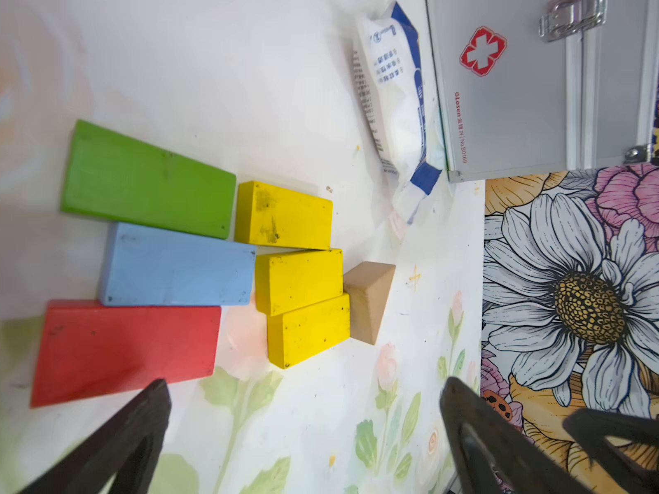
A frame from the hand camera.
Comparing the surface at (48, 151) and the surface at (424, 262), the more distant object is the surface at (424, 262).
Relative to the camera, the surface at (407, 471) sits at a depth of 31.0 cm.
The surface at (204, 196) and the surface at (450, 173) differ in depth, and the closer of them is the surface at (204, 196).
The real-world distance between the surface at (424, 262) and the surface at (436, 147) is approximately 12.8 cm.
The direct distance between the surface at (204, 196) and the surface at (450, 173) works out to 32.1 cm.
